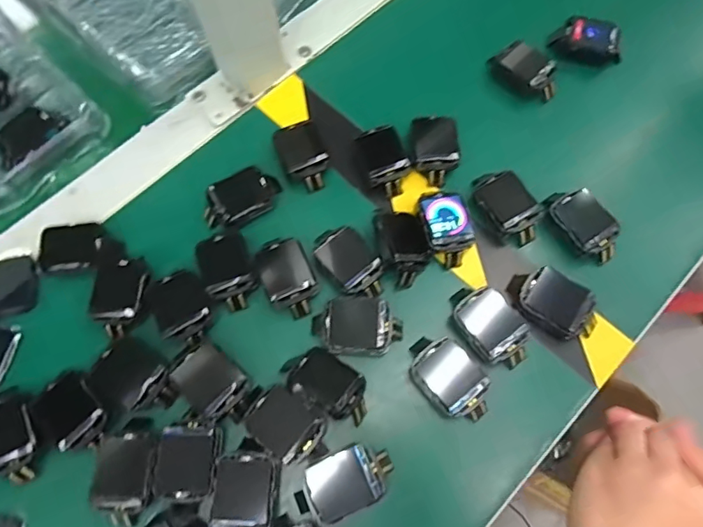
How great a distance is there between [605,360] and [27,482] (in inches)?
13.25

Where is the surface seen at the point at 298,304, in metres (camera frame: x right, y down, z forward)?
(-0.032, 0.025, 0.304)

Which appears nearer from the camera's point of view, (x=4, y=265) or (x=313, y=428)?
(x=313, y=428)

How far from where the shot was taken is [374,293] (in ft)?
1.01

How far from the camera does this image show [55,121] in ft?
1.16

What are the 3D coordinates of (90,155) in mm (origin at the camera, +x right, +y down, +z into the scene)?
(-192, -79, 365)

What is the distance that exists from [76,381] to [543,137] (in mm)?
678

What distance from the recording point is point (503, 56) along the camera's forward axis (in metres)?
0.37

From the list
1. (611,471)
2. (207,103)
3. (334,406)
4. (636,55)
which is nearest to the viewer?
(334,406)

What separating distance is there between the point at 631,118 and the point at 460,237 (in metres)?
0.47

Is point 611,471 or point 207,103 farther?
point 207,103

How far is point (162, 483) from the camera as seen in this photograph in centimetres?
26.4

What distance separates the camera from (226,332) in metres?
0.30

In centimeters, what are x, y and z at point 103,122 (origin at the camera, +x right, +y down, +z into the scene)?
(-18.3, -10.4, 36.7)

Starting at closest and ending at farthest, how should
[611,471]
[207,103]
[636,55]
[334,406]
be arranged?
[334,406] → [611,471] → [207,103] → [636,55]

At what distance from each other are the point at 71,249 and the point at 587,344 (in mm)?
326

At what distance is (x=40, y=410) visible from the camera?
0.28 m

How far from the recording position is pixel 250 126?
1.187ft

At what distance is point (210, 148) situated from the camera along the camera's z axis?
35.6cm

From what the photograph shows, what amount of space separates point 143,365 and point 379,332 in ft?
0.46

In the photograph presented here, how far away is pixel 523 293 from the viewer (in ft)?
0.99

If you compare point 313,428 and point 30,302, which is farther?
point 30,302
